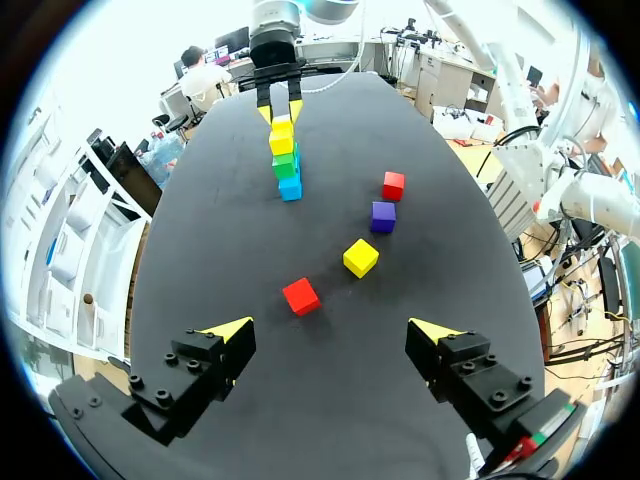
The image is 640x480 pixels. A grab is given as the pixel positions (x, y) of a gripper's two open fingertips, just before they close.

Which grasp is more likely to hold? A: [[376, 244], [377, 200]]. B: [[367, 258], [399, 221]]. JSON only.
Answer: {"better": "A", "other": "slips"}

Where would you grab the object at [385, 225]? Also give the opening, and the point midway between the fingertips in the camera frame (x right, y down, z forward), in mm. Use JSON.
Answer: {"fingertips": [[362, 220], [399, 221]], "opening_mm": 53, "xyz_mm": [72, -33, 286]}

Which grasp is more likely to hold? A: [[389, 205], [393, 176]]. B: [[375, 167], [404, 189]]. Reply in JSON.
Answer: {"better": "A", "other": "slips"}

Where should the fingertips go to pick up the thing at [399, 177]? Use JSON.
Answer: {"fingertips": [[376, 186], [407, 193]]}

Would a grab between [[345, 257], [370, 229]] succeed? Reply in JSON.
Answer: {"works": false, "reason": "finger_hits_object"}

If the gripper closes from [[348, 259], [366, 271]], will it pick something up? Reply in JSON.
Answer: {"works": false, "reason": "too_narrow"}

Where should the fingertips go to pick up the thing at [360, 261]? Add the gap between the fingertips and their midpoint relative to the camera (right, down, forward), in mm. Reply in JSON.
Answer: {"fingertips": [[343, 277], [375, 247]], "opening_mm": 58, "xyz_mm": [38, 22, 260]}

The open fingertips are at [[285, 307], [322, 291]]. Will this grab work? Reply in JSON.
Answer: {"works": true}

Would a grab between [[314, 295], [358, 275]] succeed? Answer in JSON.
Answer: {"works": false, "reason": "finger_hits_object"}

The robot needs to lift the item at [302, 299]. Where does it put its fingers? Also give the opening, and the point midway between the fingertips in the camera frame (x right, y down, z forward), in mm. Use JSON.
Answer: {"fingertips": [[285, 310], [322, 289]], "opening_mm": 51, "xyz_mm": [-30, 65, 242]}

